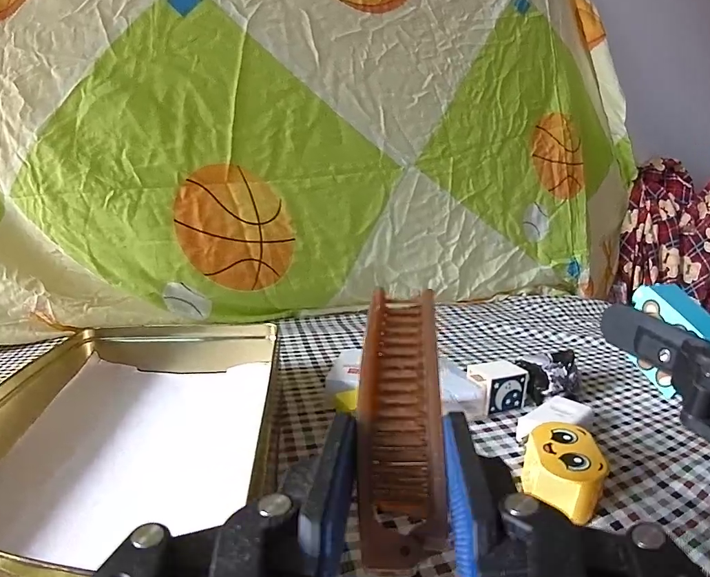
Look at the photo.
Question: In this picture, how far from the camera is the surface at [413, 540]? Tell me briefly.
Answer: The distance from the camera to the surface at [413, 540] is 94 mm.

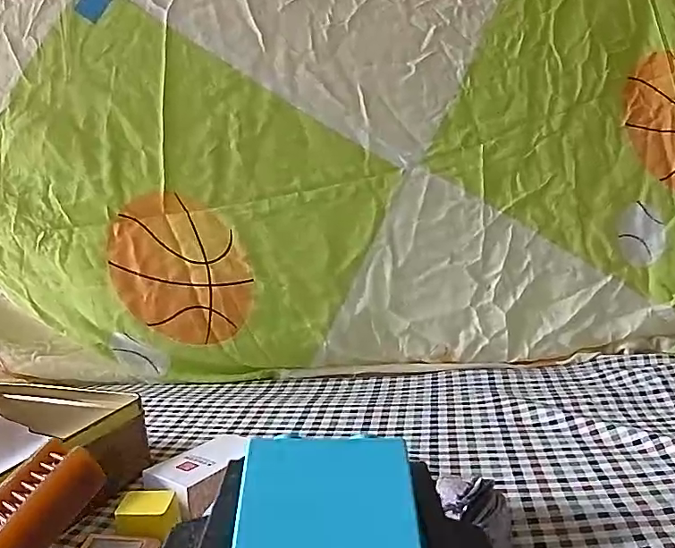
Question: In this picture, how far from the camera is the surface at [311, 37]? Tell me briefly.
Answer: The distance from the camera to the surface at [311, 37] is 521 mm.

